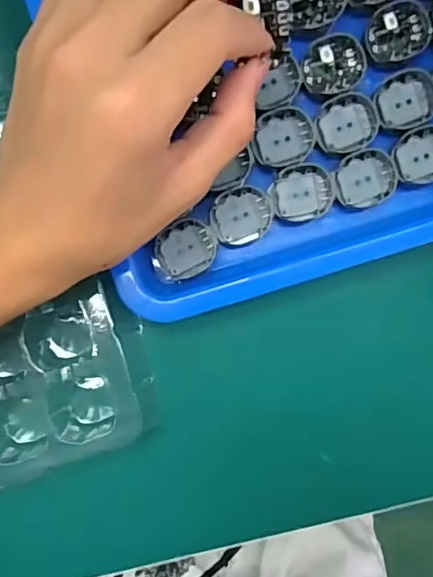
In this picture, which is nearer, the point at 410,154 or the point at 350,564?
the point at 410,154

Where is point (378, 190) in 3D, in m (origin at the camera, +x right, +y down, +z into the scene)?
(0.075, -0.045, 0.263)

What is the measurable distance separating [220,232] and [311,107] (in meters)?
0.071

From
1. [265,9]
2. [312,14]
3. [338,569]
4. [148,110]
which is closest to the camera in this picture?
[148,110]

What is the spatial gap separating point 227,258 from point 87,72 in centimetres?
11.6

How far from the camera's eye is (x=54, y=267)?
7.93 inches

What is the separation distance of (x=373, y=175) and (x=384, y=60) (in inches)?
2.03

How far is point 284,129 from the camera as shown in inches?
10.25

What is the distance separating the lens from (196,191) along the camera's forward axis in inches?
8.16

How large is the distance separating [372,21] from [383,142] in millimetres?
53

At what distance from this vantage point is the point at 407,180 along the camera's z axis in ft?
0.863

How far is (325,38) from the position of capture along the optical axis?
258mm

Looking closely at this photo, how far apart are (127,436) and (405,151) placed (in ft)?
0.613

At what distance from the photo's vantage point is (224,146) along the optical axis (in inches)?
8.02

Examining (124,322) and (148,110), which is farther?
(124,322)

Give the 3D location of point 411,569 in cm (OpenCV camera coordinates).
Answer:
(37.7, 54.4, 103.8)

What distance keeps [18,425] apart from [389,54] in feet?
0.801

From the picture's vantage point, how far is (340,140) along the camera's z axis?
26.1 cm

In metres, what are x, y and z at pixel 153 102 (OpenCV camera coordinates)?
(-0.019, -0.054, 0.165)

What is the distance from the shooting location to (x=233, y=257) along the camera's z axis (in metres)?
0.261

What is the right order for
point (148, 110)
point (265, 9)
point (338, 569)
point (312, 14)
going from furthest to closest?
1. point (338, 569)
2. point (312, 14)
3. point (265, 9)
4. point (148, 110)

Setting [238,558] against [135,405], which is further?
[238,558]

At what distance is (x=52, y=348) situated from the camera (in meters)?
0.260
